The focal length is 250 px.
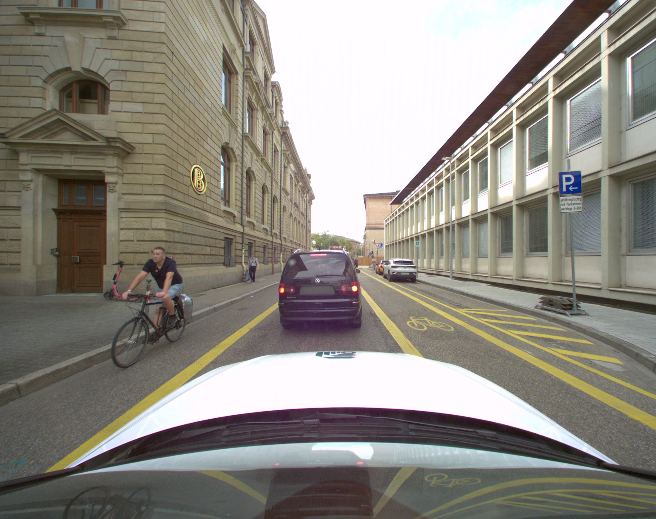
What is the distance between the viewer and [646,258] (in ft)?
22.6

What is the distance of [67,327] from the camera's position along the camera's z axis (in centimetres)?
495

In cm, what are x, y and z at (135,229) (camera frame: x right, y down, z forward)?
(-661, -93, 824)

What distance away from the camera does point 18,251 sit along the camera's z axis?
26.1ft

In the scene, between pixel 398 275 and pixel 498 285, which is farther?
pixel 398 275

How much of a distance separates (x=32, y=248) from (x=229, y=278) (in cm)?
683

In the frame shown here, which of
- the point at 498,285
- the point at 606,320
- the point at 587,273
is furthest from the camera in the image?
the point at 498,285

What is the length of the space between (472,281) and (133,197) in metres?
17.2

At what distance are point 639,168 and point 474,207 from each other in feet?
27.7

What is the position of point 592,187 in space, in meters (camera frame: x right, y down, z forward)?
(8.87, -2.37, 8.37)

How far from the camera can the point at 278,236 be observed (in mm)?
25159

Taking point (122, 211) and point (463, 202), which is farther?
point (463, 202)

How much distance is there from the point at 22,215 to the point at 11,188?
0.96 meters

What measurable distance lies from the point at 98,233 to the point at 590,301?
16906mm

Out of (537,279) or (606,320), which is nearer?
(606,320)

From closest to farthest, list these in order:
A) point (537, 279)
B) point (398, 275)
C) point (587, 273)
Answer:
point (587, 273), point (537, 279), point (398, 275)

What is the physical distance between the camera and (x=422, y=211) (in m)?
25.1

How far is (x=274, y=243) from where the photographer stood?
2315 cm

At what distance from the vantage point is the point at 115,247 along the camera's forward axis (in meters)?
8.10

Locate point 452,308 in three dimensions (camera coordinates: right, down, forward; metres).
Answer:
(3.79, 1.59, 7.78)

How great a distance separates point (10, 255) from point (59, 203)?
210cm

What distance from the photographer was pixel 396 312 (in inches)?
279

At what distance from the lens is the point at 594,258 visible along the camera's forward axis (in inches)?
327
